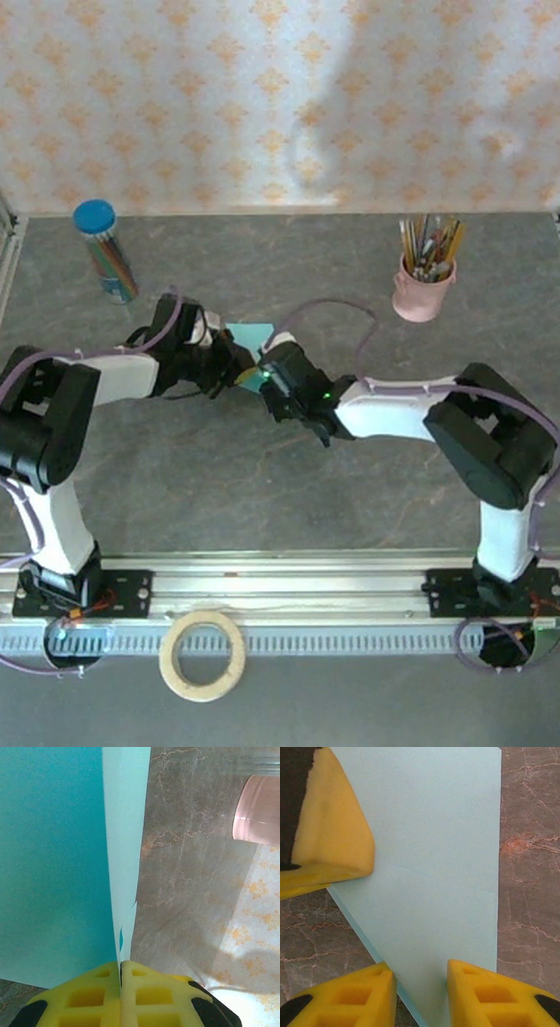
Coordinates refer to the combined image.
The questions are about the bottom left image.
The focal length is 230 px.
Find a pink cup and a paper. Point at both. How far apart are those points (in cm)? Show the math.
Pink cup: pixel (274, 811), depth ≈ 28.3 cm
Paper: pixel (38, 864), depth ≈ 7.6 cm
Gap across the image ≈ 23.4 cm
Depth gap = 28.3 - 7.6 = 20.7 cm
Distance = √(gap across the image² + depth gap²) = √(23.4² + 20.7²) = 31.2 cm
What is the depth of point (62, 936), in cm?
9.1
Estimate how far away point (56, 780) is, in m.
0.068
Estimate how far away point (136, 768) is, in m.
0.113
